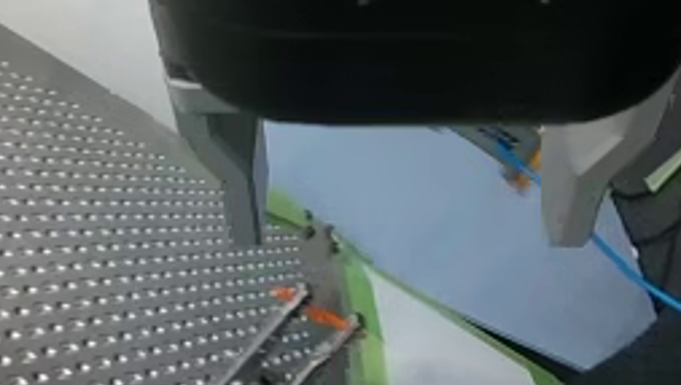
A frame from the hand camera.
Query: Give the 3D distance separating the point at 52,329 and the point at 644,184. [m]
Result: 1.036 m
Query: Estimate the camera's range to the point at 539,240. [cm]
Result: 107.7 cm
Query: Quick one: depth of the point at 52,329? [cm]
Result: 45.4 cm
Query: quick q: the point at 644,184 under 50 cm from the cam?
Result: No
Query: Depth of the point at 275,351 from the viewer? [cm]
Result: 58.1 cm
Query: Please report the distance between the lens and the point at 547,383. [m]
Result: 0.916 m
